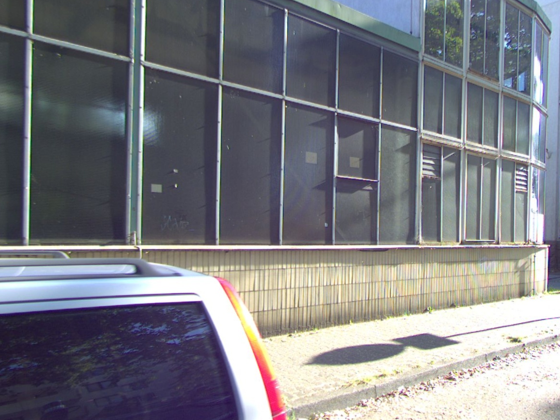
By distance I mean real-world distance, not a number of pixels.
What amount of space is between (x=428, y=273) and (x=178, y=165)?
15.9 feet

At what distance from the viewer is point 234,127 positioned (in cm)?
596

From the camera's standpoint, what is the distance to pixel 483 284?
366 inches

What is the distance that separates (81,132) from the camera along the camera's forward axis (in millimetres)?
4881

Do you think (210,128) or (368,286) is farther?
(368,286)

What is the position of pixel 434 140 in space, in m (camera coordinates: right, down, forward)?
(2.74, -1.19, 8.49)

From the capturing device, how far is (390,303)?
24.9ft

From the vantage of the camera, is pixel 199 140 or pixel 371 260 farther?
pixel 371 260

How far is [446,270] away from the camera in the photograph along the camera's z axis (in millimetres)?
8548

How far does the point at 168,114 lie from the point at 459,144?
5.81 meters

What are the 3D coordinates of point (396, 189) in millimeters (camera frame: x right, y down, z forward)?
(2063, -339, 8473)

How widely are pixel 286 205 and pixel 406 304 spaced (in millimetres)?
2892

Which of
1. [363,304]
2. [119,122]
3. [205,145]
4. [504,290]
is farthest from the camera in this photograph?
[504,290]

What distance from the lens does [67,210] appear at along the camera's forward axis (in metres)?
4.78

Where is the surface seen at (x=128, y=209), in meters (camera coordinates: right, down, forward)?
(-1.63, 0.00, 5.16)

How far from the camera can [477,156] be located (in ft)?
32.2

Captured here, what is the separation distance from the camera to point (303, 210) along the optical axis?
263 inches

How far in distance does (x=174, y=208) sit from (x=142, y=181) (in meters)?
0.46

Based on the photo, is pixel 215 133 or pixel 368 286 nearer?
pixel 215 133

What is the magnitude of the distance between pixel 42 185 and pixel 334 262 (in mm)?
3882

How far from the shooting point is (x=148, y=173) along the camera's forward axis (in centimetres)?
533

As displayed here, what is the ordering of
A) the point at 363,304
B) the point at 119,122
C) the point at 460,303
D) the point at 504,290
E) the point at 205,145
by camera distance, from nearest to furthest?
the point at 119,122
the point at 205,145
the point at 363,304
the point at 460,303
the point at 504,290

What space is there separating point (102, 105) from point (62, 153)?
635 millimetres
